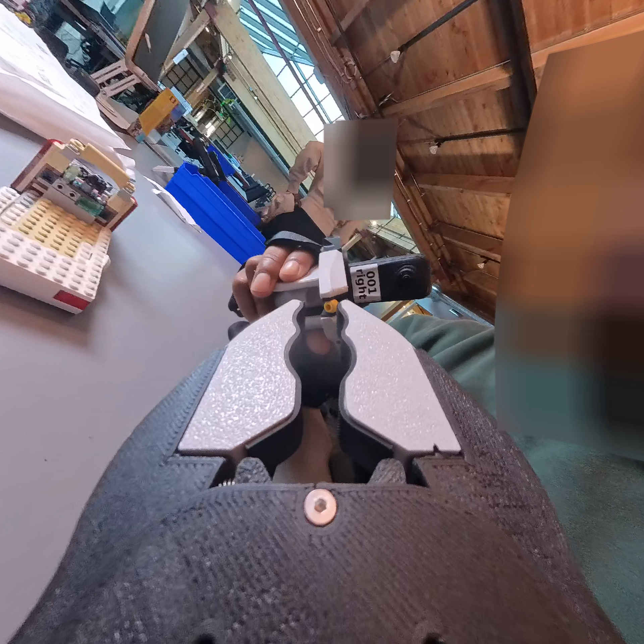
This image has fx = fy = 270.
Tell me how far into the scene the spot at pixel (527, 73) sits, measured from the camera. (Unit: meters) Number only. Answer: 2.106
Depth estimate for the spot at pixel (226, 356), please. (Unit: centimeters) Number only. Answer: 9.1
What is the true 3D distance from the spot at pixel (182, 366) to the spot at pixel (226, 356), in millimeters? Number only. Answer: 172
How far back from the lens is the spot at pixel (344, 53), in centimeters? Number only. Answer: 420.4
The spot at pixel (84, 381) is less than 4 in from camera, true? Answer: No
